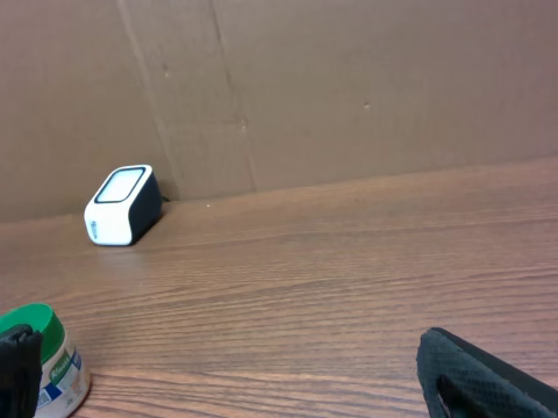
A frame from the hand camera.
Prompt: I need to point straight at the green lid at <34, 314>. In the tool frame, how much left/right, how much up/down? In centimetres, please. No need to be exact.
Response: 17 left / 14 down

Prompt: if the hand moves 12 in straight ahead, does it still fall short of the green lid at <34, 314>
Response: No.

